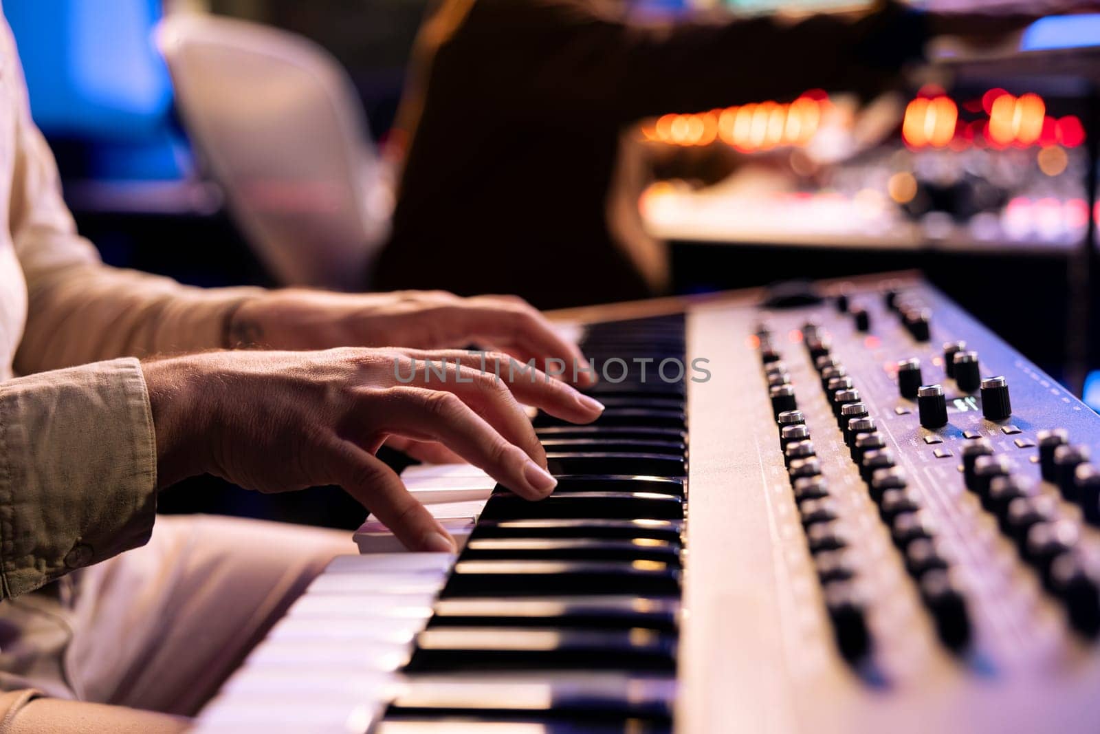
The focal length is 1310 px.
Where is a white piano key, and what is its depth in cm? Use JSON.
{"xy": [364, 605], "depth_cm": 45.0}
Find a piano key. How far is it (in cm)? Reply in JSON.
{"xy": [540, 695], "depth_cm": 40.3}
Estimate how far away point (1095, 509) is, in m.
0.42
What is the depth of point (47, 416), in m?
0.48
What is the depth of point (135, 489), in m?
0.48
